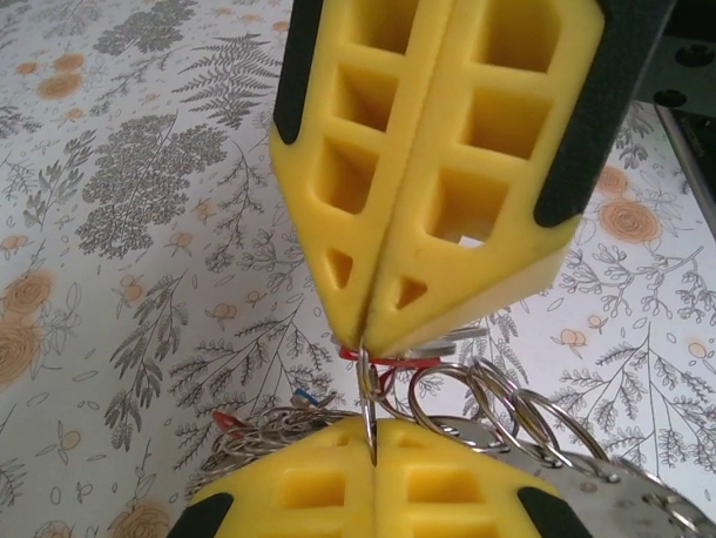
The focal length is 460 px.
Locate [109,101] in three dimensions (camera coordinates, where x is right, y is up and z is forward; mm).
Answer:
(-223, 150, 412)

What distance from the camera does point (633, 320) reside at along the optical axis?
10.26 inches

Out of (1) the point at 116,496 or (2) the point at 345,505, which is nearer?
(2) the point at 345,505

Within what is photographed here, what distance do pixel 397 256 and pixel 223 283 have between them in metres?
0.24

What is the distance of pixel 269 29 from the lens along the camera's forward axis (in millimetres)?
479

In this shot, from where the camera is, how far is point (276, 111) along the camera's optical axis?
7.7 cm

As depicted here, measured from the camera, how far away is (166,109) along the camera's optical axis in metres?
0.40

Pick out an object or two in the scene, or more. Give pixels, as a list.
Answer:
- thin silvery metal keyring (369, 401)

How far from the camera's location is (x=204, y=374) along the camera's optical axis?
25.2 cm

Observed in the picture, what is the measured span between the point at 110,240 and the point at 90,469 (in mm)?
152

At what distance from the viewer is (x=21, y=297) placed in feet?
0.94

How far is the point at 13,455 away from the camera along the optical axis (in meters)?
0.23

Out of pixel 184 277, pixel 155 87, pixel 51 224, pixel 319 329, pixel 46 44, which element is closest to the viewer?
pixel 319 329

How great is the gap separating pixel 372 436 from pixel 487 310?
30 mm

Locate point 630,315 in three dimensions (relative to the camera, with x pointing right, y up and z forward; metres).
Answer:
(0.160, -0.027, 0.263)

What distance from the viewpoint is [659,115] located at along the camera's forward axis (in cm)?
37.3

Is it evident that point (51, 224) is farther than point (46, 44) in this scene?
No

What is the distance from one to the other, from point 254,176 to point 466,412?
0.741 ft
